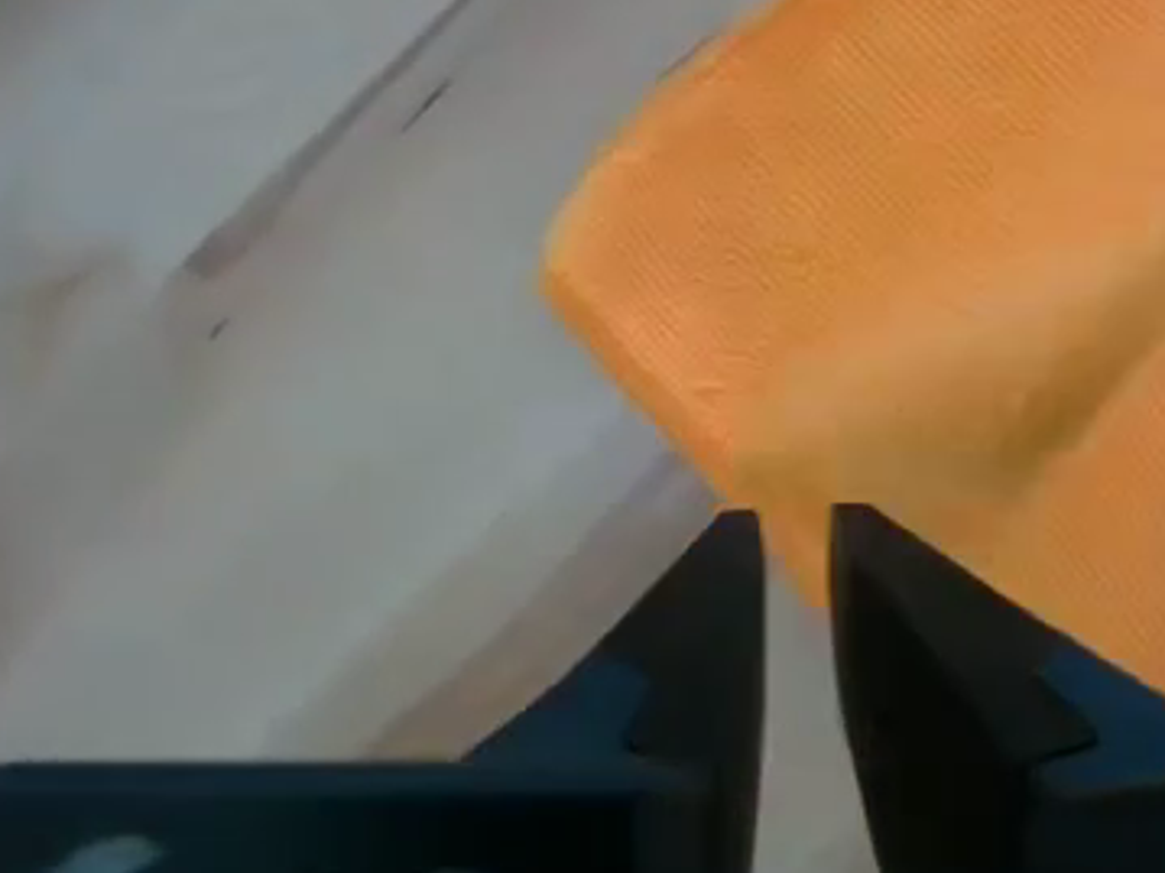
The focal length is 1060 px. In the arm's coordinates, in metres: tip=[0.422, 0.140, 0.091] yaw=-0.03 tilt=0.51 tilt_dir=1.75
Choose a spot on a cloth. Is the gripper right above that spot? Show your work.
Cloth: at (1147, 248)
Spot straight below the gripper: (805, 544)
Offset right in the image ≈ 0.059 m
Offset up in the image ≈ 0.049 m
Image right, in the arm's axes = (cos(yaw), sin(yaw)) = (cos(-0.03), sin(-0.03)) = (1.000, -0.030)
Image up, in the arm's axes = (-sin(yaw), cos(yaw)) = (0.030, 1.000)
Move = offset right × image right + offset up × image up = 0.059 × (1.000, -0.030) + 0.049 × (0.030, 1.000) = (0.060, 0.047) m
New position = tip + move = (0.422, 0.140) + (0.060, 0.047) = (0.482, 0.187) m
Length of the move = √(0.060² + 0.047²) = 0.076 m
Lined up (within 0.02 m)? 0.076 ≥ 0.02, so no
